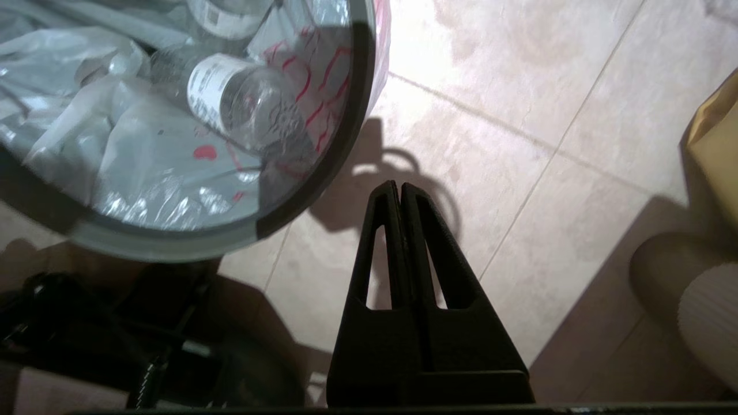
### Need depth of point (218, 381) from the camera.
356 millimetres

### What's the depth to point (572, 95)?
489 millimetres

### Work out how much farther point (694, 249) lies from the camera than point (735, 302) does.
81 millimetres

